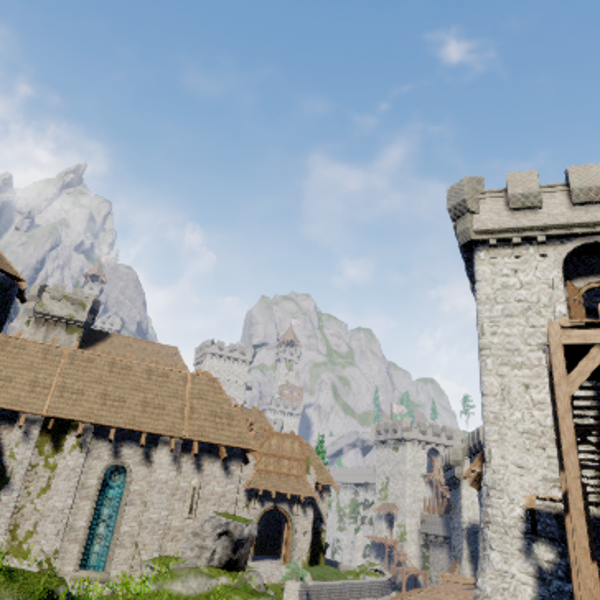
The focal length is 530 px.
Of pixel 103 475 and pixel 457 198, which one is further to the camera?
pixel 457 198

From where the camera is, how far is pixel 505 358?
22581 mm

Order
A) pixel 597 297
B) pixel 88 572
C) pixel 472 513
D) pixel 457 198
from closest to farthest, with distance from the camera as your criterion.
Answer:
pixel 88 572 < pixel 457 198 < pixel 597 297 < pixel 472 513

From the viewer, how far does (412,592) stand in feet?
69.3

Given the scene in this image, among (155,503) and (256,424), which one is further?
(256,424)

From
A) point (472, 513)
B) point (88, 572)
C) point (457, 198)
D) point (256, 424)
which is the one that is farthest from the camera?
point (472, 513)

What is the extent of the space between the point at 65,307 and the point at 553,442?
5712cm

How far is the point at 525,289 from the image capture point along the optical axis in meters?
23.2

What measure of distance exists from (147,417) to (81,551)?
535cm

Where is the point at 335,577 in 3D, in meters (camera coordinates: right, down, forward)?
(2.49, 19.62, 42.48)

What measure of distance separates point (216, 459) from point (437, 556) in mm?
66440

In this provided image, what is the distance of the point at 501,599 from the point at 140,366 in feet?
57.2

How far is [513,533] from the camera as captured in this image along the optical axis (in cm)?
2006

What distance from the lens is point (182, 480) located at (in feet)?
81.6

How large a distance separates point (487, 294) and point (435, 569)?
69521 mm

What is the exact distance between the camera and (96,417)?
77.6 ft

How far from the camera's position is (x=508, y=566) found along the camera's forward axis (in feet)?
65.1

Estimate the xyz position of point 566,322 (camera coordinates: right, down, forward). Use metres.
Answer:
(9.65, 0.64, 19.78)

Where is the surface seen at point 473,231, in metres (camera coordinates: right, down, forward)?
(8.02, -3.31, 24.38)

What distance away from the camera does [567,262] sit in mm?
23928

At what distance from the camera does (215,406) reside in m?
26.8

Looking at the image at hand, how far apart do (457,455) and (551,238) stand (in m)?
47.0

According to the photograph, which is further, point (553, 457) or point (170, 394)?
point (170, 394)
